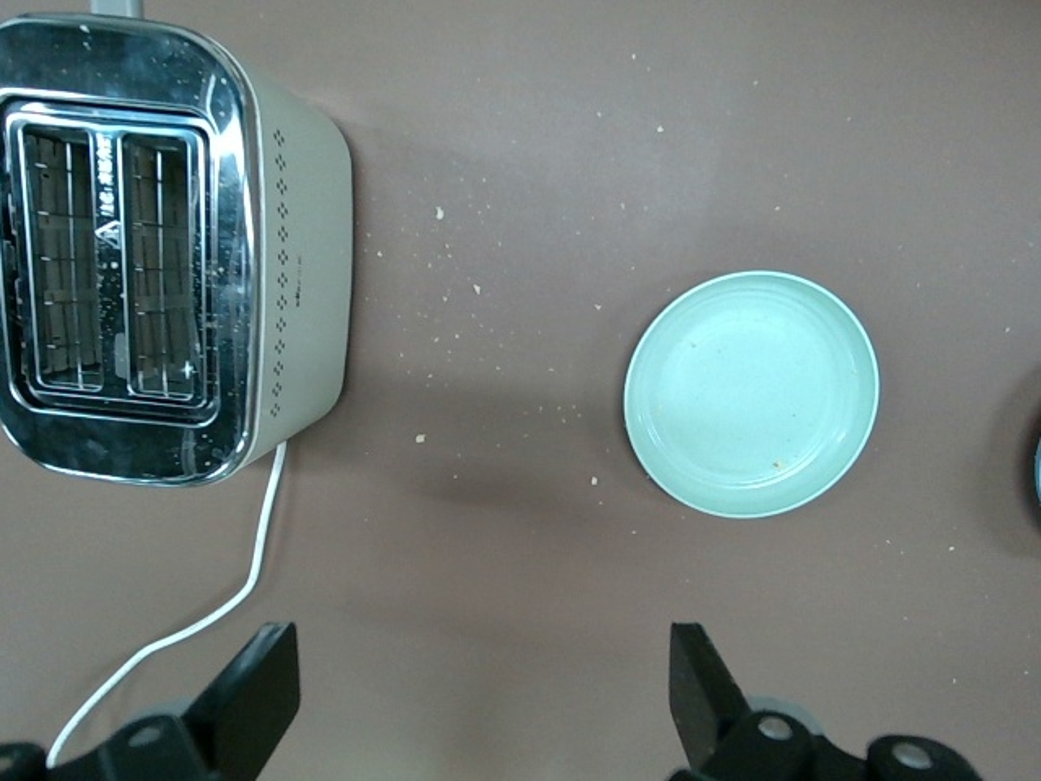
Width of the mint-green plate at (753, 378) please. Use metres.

0.197

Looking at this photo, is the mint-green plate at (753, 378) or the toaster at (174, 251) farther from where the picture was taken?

mint-green plate

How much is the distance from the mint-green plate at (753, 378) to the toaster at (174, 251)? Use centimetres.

42.4

